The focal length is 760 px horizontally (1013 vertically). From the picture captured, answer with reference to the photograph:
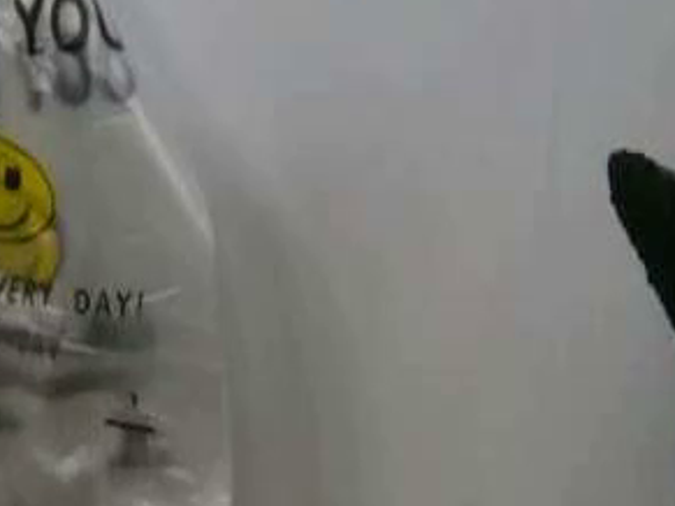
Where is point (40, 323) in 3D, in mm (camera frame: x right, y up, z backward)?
(-203, -37, -498)

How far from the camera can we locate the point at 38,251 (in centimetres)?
48.3

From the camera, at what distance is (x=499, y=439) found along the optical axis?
60.9 cm

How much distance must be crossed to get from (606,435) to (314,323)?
0.771ft

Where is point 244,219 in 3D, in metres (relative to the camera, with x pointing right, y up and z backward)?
(-0.066, 0.018, -0.527)

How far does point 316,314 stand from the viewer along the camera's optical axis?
0.56 m

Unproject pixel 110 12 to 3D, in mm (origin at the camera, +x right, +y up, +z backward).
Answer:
(-149, 118, -472)

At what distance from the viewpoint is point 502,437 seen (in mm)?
608

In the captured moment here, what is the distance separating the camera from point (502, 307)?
57.6 centimetres

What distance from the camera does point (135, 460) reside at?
20.64 inches

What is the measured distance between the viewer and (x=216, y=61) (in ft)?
1.62

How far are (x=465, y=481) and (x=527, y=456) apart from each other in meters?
0.05

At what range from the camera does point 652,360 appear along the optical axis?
23.89 inches

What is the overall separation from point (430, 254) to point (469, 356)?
0.228ft

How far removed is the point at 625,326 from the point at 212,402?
1.004 feet

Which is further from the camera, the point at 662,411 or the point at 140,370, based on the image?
the point at 662,411

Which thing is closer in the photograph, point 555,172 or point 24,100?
point 24,100

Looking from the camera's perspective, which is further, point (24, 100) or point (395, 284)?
point (395, 284)

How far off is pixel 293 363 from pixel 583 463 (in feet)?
0.77

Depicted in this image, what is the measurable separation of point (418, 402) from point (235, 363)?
13.9 centimetres

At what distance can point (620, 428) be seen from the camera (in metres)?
0.62
